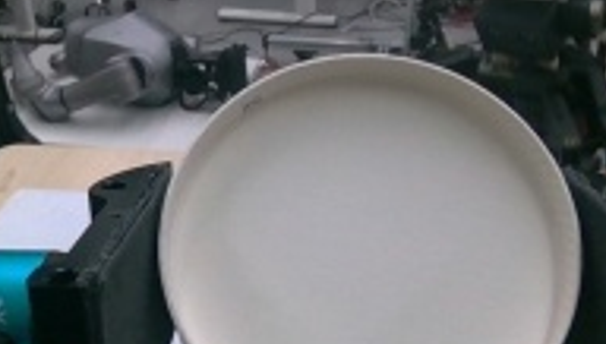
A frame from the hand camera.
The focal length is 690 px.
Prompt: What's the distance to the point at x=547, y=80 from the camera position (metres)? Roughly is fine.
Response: 0.34 metres

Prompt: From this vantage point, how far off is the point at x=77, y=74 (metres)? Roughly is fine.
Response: 2.06 metres

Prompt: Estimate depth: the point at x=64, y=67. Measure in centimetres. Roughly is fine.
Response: 214 centimetres

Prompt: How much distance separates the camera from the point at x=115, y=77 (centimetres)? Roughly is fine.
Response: 196 centimetres

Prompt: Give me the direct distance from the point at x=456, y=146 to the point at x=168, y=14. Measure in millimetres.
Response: 3014 millimetres

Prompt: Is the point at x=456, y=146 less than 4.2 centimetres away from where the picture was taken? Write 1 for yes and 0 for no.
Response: 0

